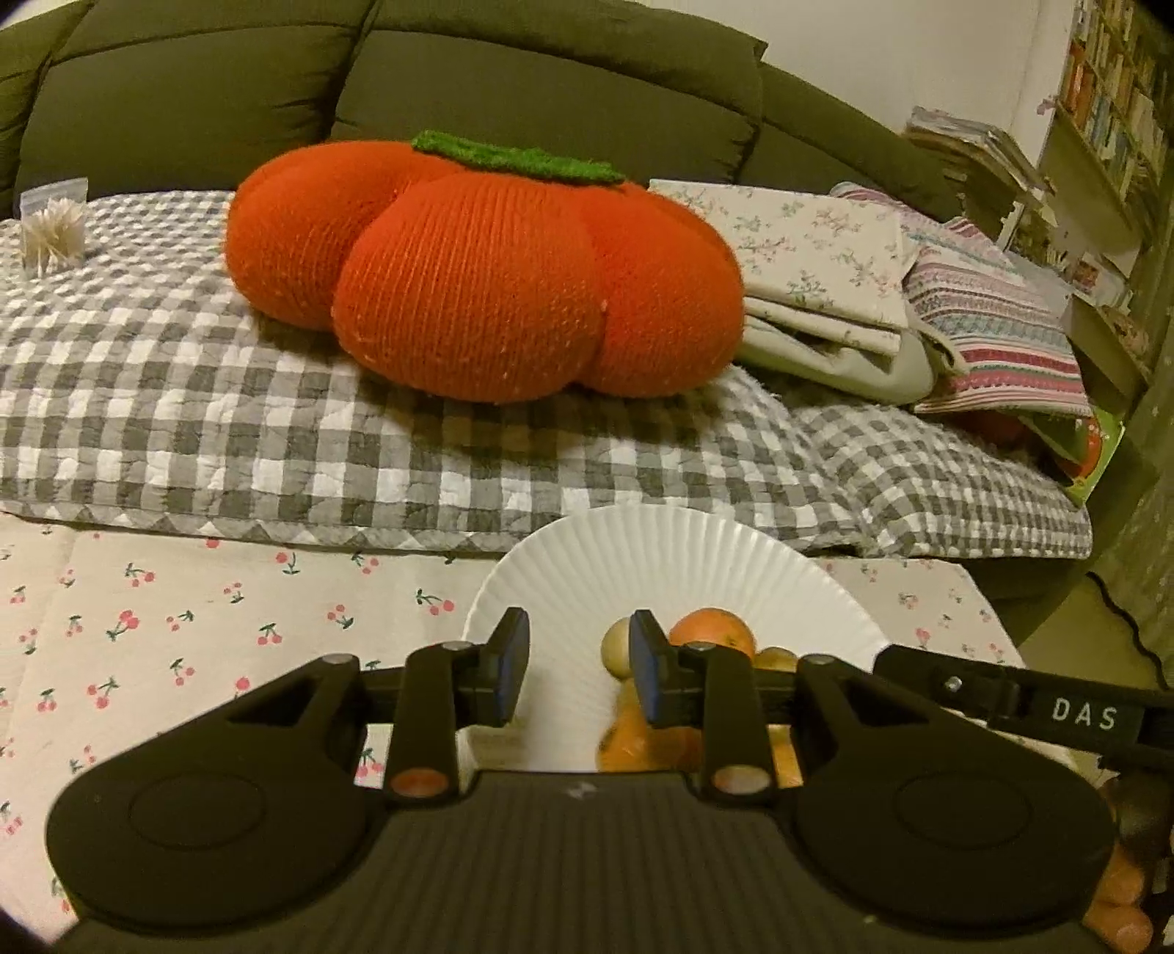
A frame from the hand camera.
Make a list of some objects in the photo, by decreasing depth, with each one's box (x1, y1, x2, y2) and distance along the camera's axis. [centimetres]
- folded floral fabric: [649, 180, 916, 332]; 47.2 cm
- striped knit fabric: [833, 183, 1091, 417]; 45.2 cm
- folded floral fabric: [744, 297, 901, 357]; 45.1 cm
- white paper plate: [464, 505, 889, 771]; 24.2 cm
- orange fruit: [668, 608, 756, 659]; 22.5 cm
- orange pumpkin cushion: [225, 140, 743, 403]; 22.1 cm
- gray checkered quilt: [0, 192, 1091, 558]; 20.8 cm

